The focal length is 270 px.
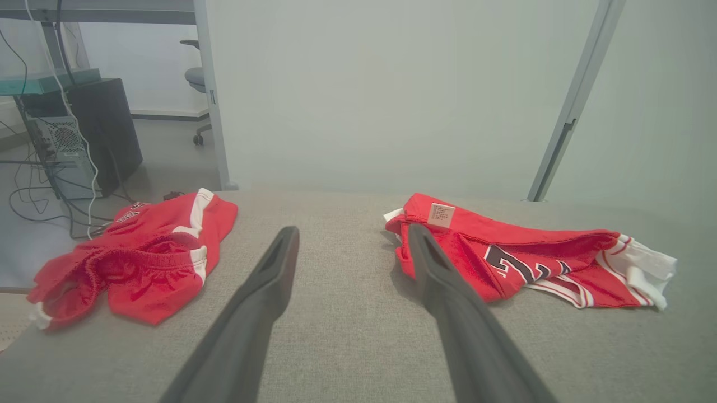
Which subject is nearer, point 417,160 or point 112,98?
point 417,160

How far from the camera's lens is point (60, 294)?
0.255 meters

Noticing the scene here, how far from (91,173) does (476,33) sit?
1544mm

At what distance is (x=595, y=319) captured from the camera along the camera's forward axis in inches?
11.50

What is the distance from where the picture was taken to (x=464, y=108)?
2.538 ft

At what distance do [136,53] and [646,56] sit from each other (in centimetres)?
344.3

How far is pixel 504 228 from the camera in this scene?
371mm

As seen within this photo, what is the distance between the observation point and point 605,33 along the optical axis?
67.7 centimetres

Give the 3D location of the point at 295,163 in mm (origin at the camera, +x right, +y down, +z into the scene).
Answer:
(-193, -156, 842)

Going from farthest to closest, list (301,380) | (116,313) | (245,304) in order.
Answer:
(116,313) > (301,380) > (245,304)

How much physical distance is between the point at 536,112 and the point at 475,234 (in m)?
0.656

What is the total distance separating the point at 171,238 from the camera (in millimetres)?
325

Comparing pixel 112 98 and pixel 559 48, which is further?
pixel 112 98

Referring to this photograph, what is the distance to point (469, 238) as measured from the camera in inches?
13.48

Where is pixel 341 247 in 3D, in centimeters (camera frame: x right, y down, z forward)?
(-2.3, 4.4, 37.4)

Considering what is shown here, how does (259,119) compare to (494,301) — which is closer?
(494,301)

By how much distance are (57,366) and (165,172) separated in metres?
1.727

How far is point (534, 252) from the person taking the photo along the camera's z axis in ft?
1.144

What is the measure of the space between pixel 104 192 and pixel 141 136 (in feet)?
4.281

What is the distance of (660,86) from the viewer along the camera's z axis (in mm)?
749

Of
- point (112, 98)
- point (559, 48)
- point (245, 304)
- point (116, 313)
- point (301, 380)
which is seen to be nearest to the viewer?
point (245, 304)

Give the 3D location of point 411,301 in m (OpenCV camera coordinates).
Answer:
(0.058, 0.094, 0.298)

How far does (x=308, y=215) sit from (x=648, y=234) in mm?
613
